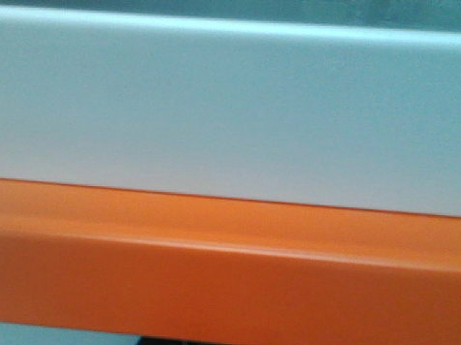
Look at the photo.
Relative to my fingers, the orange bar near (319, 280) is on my right.
